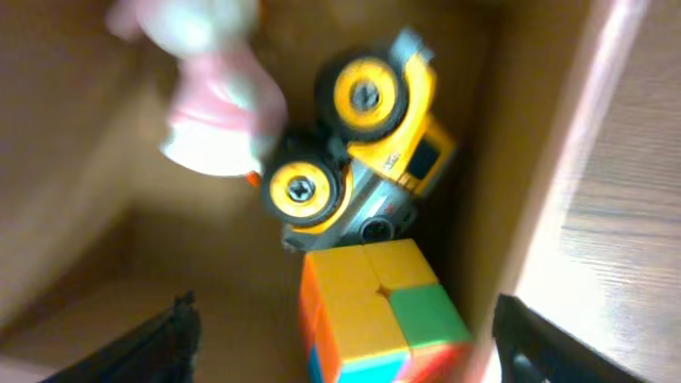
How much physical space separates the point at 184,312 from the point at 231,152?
87mm

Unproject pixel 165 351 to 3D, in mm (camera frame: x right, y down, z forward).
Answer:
(-40, 38, 80)

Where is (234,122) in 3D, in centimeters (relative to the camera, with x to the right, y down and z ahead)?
(-4.7, -3.0, 15.6)

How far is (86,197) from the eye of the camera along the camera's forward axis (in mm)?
181

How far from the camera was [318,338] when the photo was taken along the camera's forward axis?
5.42 inches

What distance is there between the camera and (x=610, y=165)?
190mm

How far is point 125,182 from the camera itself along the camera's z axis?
208 mm

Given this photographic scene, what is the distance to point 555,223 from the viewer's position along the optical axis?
198 mm

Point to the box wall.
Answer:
[553, 213]

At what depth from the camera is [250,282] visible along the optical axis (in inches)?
8.59

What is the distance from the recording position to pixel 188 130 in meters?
0.159

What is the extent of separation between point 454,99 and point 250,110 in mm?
109

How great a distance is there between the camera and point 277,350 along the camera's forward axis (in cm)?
17.7

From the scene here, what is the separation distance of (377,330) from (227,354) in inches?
3.36

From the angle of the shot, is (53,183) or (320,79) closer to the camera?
(320,79)

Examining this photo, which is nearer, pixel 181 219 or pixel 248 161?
pixel 248 161

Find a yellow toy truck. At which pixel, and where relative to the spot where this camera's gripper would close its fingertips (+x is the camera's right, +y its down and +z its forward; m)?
(362, 138), offset (0.010, -0.055, 0.043)

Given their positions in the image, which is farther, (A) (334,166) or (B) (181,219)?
(B) (181,219)

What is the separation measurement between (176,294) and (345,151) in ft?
0.483

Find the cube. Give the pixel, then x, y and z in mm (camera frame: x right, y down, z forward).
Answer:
(378,309), at (15, 45, 131)
